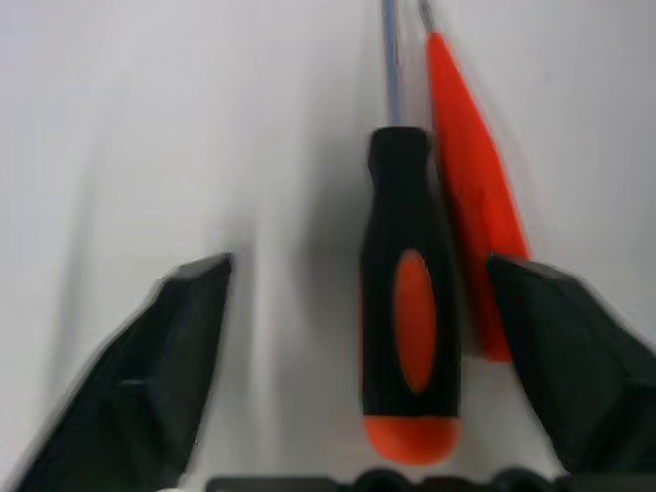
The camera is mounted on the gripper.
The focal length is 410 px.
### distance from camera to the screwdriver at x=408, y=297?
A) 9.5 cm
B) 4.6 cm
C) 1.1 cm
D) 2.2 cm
A

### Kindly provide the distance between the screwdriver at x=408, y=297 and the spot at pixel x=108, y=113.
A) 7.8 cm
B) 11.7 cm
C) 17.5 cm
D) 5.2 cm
B

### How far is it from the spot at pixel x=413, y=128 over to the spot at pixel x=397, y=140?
0.6 cm

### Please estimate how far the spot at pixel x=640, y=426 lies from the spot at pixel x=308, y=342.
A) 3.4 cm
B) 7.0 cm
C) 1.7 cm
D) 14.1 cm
B

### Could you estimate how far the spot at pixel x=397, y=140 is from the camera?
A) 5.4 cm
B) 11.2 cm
B

